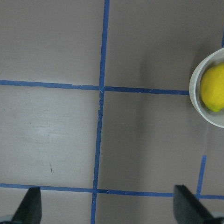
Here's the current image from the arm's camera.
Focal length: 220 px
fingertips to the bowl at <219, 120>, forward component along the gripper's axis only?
27 centimetres
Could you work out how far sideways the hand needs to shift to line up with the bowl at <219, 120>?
24 centimetres right
